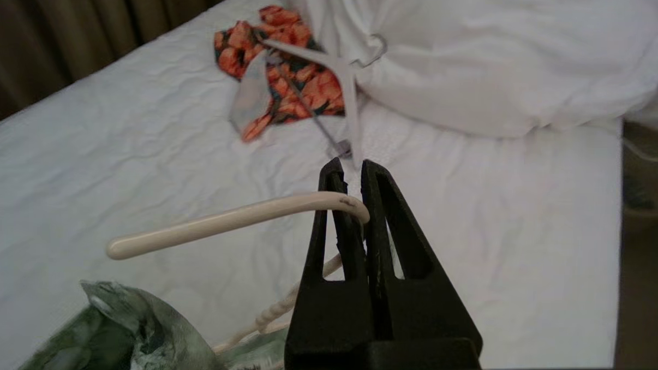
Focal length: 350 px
Need depth of the surface at (562, 226) from the camera. Tell me briefly.
Answer:
I'd say 666mm.
which one closer to camera, the surface at (632, 263) or the surface at (519, 108)? Tell me briefly.
Answer:
The surface at (519, 108) is closer to the camera.
The surface at (546, 159) and the surface at (217, 265): which is further from the camera? Tell me briefly.
Answer:
The surface at (546, 159) sits farther back.
which one closer to camera, the surface at (84, 28) or the surface at (472, 187)? Tell me briefly.
Answer:
The surface at (472, 187), by the look of it.
I need the actual distance from the surface at (562, 226) to the surface at (632, 263), not the on-screen one. Tell me briefly.
Answer:
Roughly 982mm in a straight line.
